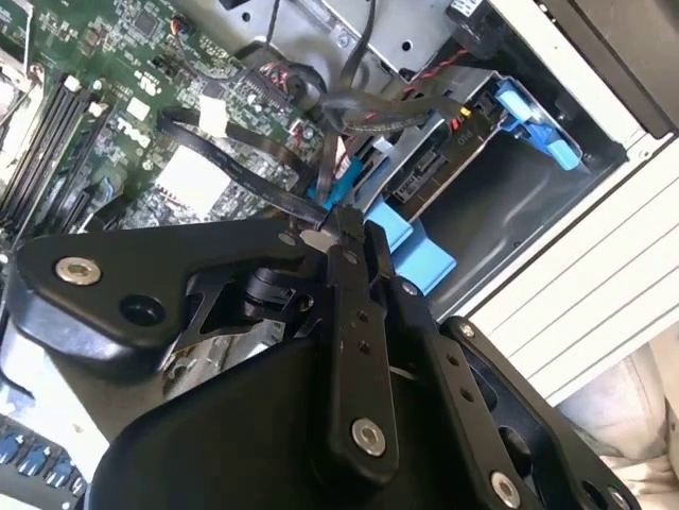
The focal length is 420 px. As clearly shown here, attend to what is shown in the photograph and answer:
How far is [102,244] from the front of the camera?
3.02 inches

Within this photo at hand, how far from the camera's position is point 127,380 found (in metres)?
0.068

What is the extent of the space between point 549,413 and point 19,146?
0.382 m

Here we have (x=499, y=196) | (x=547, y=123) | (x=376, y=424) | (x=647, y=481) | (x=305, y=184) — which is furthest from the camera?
(x=647, y=481)

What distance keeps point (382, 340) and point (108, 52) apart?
1.010ft

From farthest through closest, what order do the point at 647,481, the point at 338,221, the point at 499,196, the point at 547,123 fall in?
the point at 647,481
the point at 499,196
the point at 547,123
the point at 338,221

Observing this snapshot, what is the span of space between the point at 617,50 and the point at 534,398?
135 millimetres

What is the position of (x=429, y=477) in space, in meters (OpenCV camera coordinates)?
(0.015, 0.038, 0.070)

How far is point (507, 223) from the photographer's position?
8.96 inches

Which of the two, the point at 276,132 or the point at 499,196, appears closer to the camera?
the point at 499,196

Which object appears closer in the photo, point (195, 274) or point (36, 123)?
point (195, 274)

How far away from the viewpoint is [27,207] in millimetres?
324

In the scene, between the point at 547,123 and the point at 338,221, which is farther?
the point at 547,123

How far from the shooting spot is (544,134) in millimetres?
191

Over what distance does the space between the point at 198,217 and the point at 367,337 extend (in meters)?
0.287

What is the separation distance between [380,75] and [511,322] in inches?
10.46

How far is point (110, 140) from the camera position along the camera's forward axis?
1.037ft

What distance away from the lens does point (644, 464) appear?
2.342ft

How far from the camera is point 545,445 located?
8.8cm

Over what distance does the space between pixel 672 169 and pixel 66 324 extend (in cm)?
43.7

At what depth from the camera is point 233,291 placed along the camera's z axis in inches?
4.09

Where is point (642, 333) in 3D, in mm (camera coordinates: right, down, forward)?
(310, 80, 424)

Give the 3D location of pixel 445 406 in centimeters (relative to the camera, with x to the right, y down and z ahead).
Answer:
(2.0, 2.9, 7.9)
